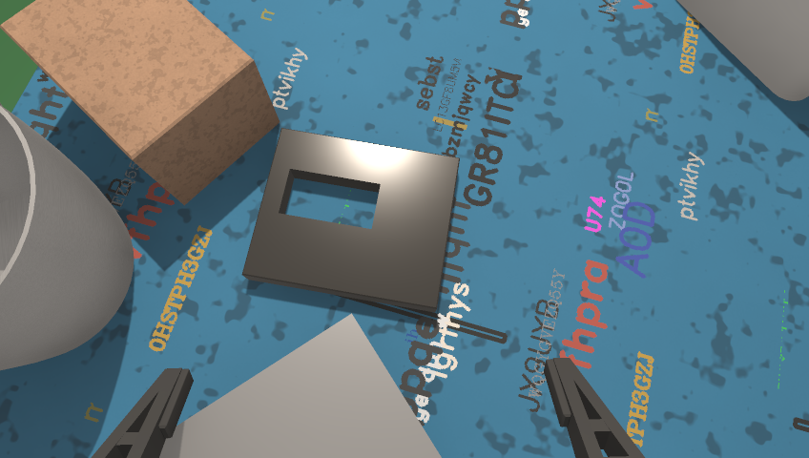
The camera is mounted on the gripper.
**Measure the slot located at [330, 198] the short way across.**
2.0 centimetres.

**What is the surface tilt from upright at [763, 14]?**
0°.

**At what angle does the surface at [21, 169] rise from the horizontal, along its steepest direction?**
80°.

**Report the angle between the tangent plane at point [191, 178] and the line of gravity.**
0°.

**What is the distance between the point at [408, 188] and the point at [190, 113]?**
8.7 centimetres.

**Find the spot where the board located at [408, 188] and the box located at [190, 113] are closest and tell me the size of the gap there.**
0.7 centimetres.

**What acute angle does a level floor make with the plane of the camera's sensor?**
17°.

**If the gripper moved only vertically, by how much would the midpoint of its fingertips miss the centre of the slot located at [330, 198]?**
7.1 centimetres.

